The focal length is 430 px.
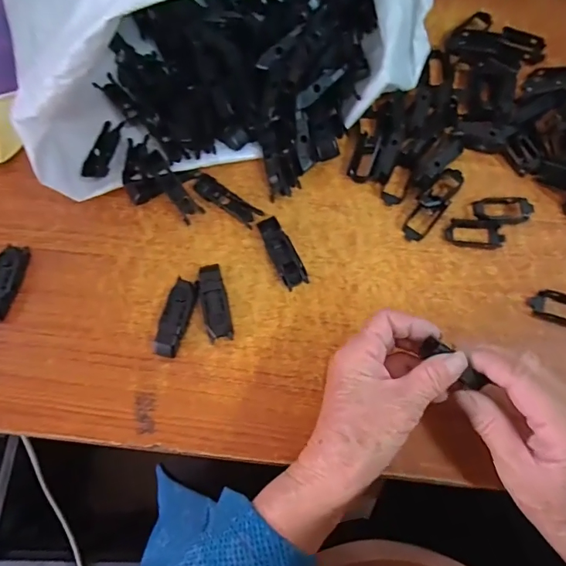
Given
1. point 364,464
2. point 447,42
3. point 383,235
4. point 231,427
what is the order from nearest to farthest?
point 364,464
point 231,427
point 383,235
point 447,42

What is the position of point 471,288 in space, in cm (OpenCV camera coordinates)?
(16.4, 0.4, 37.6)

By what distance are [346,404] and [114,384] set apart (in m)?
0.199

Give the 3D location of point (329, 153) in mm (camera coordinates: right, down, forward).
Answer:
(41, -114, 380)

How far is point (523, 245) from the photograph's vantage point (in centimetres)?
38.3

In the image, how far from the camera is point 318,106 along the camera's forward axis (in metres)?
0.394

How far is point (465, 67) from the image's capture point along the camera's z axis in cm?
42.7

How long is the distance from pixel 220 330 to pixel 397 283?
0.158 metres

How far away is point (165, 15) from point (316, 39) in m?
0.158

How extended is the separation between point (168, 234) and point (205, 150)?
0.276 feet

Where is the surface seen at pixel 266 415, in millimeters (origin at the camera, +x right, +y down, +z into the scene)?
(-14, 108, 351)

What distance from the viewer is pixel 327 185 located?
40.4 cm

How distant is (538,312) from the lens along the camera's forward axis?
1.200ft

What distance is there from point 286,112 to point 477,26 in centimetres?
22.2

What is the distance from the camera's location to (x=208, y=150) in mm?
394

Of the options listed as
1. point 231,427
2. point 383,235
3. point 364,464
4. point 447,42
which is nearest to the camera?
point 364,464

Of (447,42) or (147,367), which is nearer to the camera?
(147,367)

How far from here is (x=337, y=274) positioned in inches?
14.97

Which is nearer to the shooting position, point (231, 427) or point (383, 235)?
point (231, 427)

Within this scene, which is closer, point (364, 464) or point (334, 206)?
point (364, 464)

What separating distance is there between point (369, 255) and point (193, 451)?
0.222 m

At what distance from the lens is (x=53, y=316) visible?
1.224ft

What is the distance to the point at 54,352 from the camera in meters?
0.366
